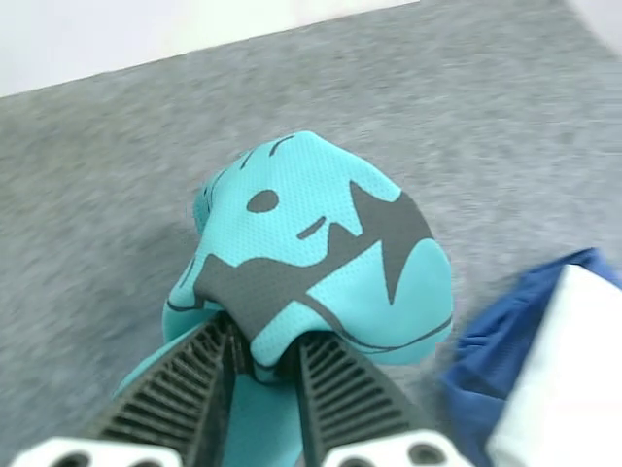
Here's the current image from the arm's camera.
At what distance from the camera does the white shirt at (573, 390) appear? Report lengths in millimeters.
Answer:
Maybe 203 mm.
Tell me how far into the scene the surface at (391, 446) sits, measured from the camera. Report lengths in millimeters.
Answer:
About 74 mm.
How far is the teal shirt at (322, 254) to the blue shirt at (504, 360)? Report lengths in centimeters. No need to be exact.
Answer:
roughly 19 cm
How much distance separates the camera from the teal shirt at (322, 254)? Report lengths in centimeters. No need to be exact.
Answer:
12 cm or so.
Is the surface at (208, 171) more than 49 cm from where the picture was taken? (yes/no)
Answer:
no
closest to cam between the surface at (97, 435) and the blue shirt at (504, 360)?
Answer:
The surface at (97, 435) is in front.
